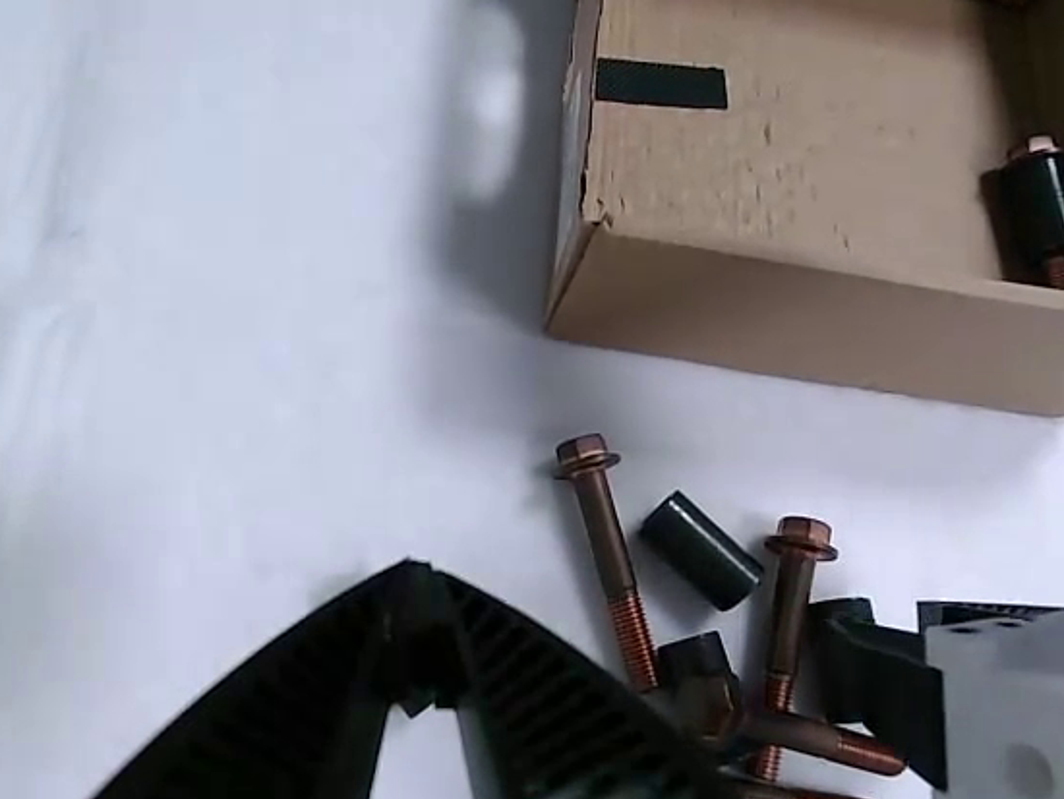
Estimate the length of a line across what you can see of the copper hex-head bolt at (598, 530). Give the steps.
Real size ≈ 6.2 cm
Endpoints: (582, 436), (620, 651)
Apparent size = sqrt((620 - 582)^2 + (651 - 436)^2) = 218 px
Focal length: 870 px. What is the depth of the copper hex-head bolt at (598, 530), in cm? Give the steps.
Depth = focal length * real size / apparent size = 870 * 6.2 / 218 = 24.7 cm
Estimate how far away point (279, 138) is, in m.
0.29
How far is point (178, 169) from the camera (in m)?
0.28
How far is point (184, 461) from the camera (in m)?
0.25
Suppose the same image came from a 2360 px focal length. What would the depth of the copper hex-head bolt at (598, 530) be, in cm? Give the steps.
Depth = focal length * real size / apparent size = 2360 * 6.2 / 218 = 67.1 cm
